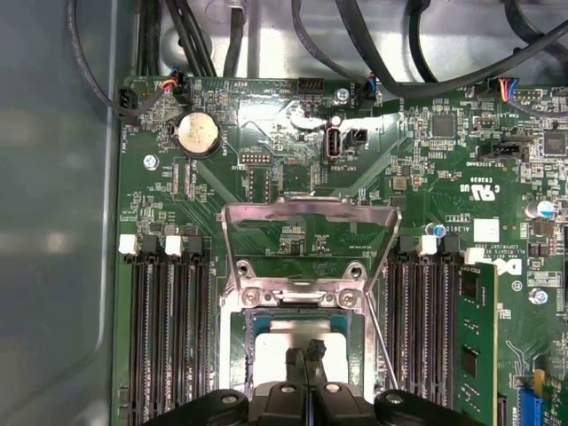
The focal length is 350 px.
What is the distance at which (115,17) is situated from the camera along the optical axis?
0.17 m

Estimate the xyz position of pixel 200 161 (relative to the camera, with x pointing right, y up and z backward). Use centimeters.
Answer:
(-4.1, 2.8, -17.6)

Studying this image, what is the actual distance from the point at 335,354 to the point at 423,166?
0.10 metres

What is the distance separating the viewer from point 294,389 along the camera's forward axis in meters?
0.10

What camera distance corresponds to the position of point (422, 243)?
15.8cm

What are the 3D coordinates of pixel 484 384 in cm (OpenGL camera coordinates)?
(8.5, -7.1, -14.7)

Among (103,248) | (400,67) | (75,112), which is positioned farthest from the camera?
(400,67)

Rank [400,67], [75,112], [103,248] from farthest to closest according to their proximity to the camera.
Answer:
[400,67], [103,248], [75,112]

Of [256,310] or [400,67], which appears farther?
[400,67]

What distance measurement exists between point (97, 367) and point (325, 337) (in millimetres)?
106

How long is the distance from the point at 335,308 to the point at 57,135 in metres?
0.14

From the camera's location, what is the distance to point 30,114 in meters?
0.11

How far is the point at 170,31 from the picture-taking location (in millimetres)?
192

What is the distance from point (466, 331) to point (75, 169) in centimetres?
18.4

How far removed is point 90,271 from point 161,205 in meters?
0.04

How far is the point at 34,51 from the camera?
0.377 ft

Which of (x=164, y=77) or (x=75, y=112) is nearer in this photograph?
(x=75, y=112)

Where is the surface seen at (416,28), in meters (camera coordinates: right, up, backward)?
(0.071, 0.101, -0.186)

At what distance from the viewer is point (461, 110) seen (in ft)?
0.58

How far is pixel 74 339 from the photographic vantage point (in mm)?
143

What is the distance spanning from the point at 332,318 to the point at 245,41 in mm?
154

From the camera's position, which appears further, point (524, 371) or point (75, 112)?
point (524, 371)

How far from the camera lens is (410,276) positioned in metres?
0.17
